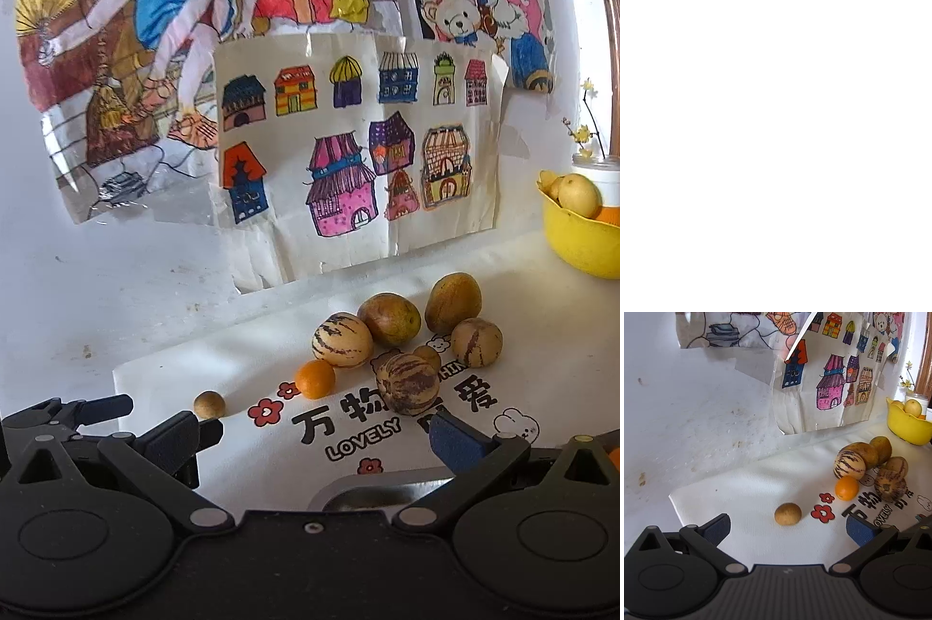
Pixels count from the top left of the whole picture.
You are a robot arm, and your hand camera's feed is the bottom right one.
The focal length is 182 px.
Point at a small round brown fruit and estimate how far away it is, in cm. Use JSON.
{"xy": [788, 514], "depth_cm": 19.2}
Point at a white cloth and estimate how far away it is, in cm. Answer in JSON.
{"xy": [750, 487], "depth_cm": 24.2}
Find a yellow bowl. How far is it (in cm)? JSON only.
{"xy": [909, 429], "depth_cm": 44.8}
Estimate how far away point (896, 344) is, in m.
0.398
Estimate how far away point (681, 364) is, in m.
0.146
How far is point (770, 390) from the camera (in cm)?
24.5
